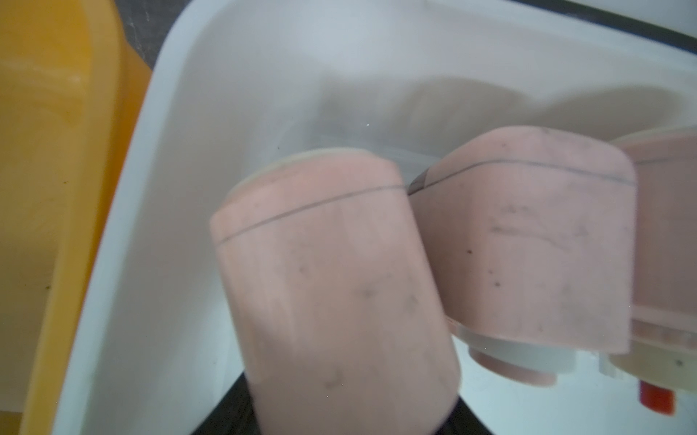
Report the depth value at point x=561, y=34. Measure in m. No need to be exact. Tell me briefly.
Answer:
Its depth is about 0.09 m.
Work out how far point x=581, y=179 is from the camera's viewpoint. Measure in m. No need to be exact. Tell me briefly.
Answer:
Roughly 0.07 m.
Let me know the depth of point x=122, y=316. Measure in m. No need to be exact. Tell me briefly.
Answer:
Roughly 0.07 m from the viewpoint.
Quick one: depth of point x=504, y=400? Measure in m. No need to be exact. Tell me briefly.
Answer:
0.15 m.
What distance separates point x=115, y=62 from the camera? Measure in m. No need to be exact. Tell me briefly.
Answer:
0.07 m, roughly.
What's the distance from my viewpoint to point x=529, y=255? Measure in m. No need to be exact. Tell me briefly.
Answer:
About 0.07 m from the camera.
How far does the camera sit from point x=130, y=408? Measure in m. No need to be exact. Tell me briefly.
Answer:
About 0.08 m.
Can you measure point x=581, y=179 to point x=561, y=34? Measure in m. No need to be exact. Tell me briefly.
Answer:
Estimated: 0.05 m.
